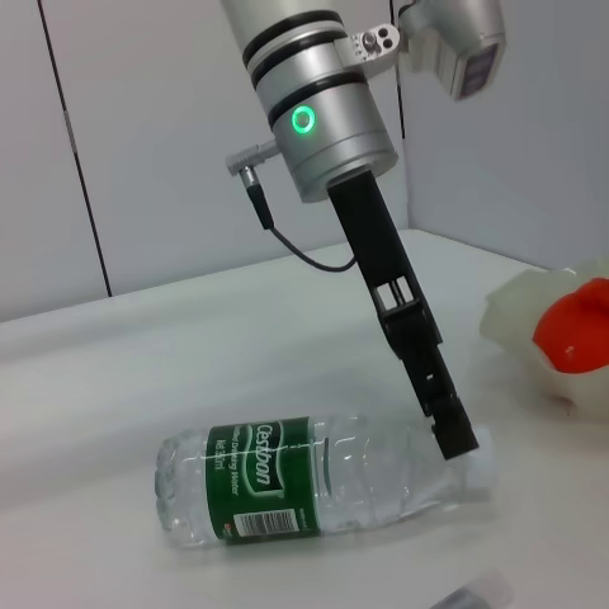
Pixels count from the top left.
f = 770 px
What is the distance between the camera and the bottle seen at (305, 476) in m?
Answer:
0.390 m.
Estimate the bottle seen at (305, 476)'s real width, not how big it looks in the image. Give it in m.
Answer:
0.060 m.
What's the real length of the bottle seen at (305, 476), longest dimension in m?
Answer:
0.177 m.
